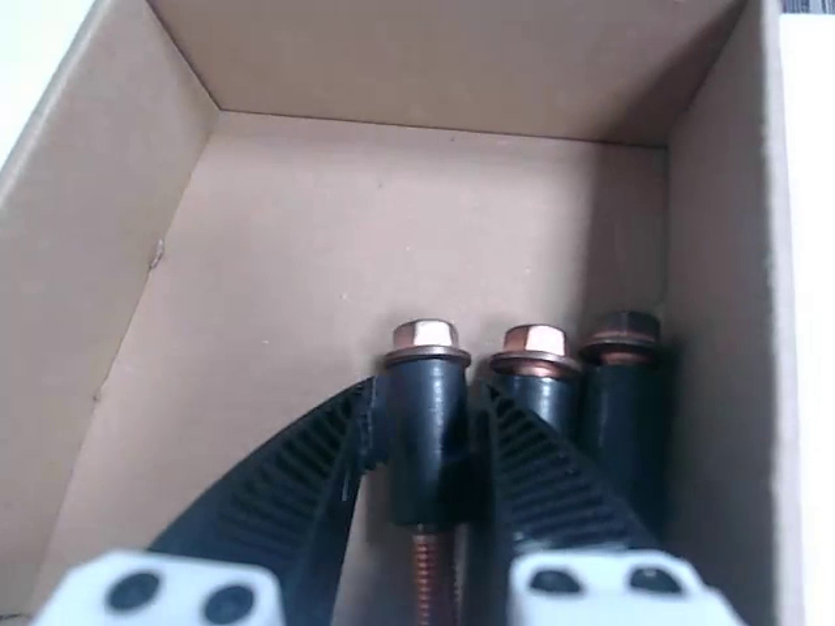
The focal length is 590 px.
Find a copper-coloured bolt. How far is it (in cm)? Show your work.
Location: (535, 351)
Edge pixels: (534, 374), (538, 325)
Size in the image = sqrt((538 - 534)**2 + (374 - 325)**2) = 49 px
Actual size ~ 1.2 cm
Depth = focal length * actual size / size in the image = 590 * 1.2 / 49 = 14.4 cm
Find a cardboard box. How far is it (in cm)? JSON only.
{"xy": [613, 176], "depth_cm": 16.2}
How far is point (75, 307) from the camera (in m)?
0.145
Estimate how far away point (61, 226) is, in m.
0.139
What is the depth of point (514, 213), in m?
0.159
